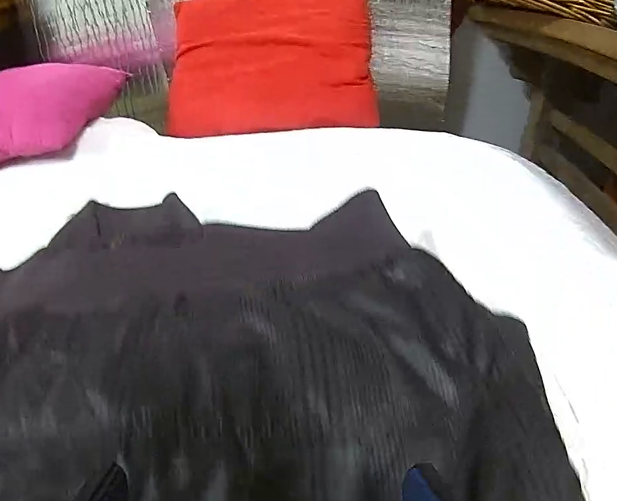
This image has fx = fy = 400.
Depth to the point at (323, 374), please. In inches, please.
7.7 in
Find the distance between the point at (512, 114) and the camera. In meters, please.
0.909 m
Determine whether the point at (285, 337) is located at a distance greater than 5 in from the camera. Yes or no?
yes
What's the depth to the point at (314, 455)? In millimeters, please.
162 mm
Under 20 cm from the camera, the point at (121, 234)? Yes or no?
no
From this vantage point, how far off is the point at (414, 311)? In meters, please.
0.230 m
